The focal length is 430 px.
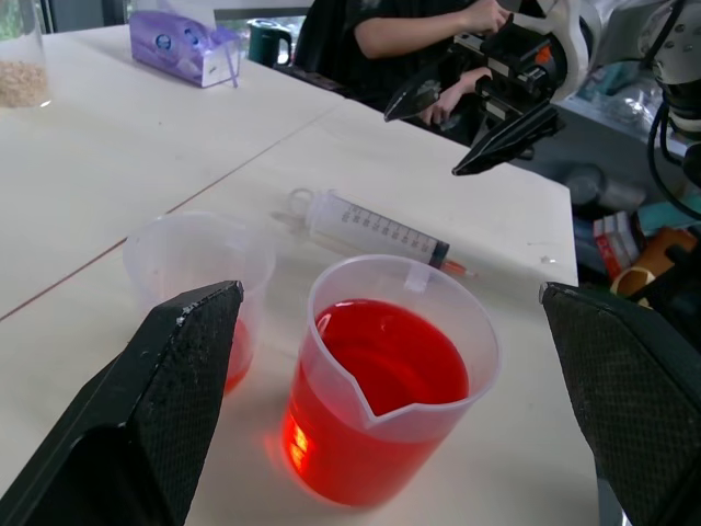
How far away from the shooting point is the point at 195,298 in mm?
81

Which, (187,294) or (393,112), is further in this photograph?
(393,112)

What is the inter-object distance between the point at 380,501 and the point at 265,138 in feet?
1.475

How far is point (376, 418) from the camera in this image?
17.5 cm

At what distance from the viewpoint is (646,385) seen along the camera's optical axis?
0.215 feet

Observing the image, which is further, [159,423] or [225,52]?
[225,52]

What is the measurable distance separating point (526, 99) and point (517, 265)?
214 mm

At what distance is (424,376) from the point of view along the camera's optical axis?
0.784ft

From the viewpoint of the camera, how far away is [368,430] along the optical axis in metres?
0.180

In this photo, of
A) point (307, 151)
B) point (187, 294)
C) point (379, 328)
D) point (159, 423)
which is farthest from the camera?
point (307, 151)

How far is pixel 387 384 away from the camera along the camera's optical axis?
239 millimetres

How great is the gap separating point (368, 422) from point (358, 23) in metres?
1.085

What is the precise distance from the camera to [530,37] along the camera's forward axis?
0.953 feet

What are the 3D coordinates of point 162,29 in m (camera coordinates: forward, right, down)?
(0.585, -0.261, -0.325)

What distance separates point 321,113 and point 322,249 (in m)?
0.353

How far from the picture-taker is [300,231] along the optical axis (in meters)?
0.411

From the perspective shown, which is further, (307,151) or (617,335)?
(307,151)

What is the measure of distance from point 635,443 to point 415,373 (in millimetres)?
177

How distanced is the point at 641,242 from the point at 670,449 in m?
1.435

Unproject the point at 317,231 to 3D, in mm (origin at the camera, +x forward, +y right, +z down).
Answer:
(414, -34, -32)

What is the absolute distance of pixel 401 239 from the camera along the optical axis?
396 mm

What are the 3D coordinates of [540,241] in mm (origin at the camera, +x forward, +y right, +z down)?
(523, 228, -29)

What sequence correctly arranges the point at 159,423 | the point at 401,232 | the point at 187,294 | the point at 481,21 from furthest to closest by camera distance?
1. the point at 481,21
2. the point at 401,232
3. the point at 187,294
4. the point at 159,423
